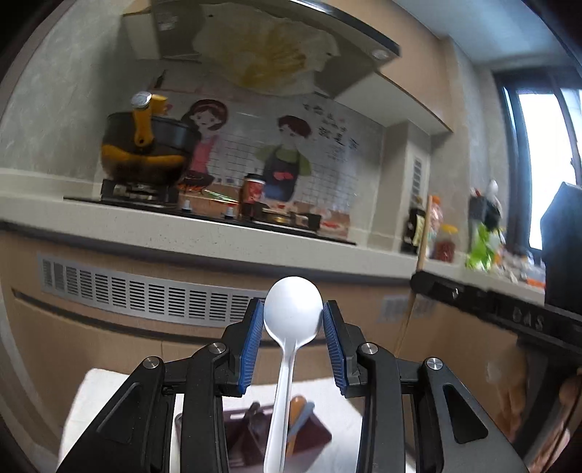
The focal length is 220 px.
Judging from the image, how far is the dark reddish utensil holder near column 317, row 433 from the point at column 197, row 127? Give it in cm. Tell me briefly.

About 103.5 cm, straight-line.

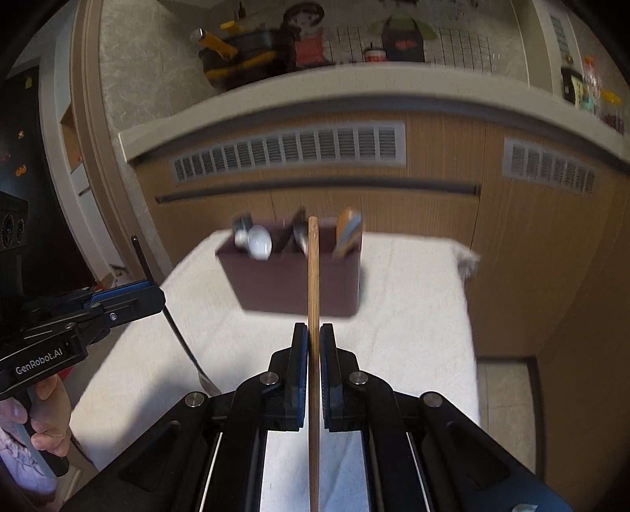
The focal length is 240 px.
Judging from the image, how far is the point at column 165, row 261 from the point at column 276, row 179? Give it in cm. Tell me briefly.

About 58.3 cm, straight-line.

